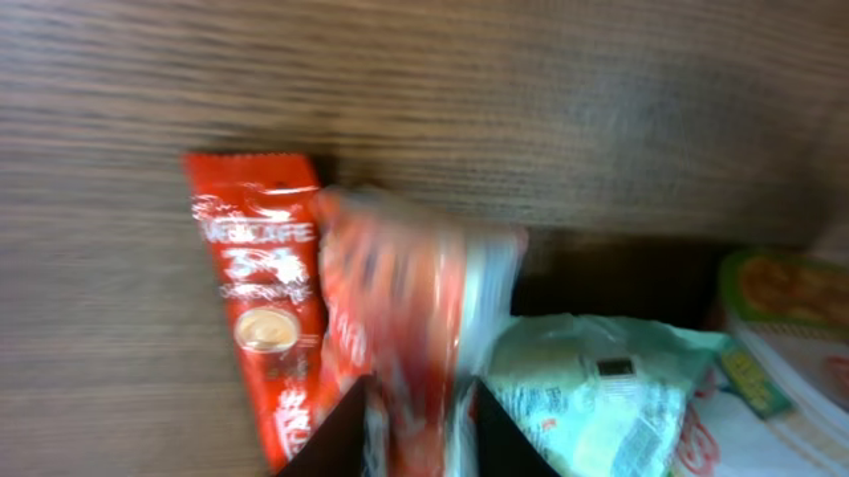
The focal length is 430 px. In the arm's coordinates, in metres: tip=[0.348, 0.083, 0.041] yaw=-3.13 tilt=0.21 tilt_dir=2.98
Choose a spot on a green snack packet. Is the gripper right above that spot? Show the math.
Green snack packet: at (593, 376)
Spot straight below the gripper: (419, 394)
Error right in the image ≈ 0.056 m
Error up in the image ≈ -0.020 m (measured parallel to the ground, though from here the point appears above the landing spot)
Image right, in the arm's axes = (cos(yaw), sin(yaw)) = (cos(-3.13), sin(-3.13)) = (-1.000, -0.012)
Image up, in the arm's axes = (-sin(yaw), cos(yaw)) = (0.012, -1.000)
Move = error right · image right + error up · image up = 0.056 · (-1.000, -0.012) + (-0.020) · (0.012, -1.000) = (-0.056, 0.019) m
Target = tip + move = (0.348, 0.083) + (-0.056, 0.019) = (0.292, 0.102) m
Length of the move = √((-0.056)² + 0.019²) = 0.059 m
Lined up (within 0.02 m)? 0.059 ≥ 0.02, so no
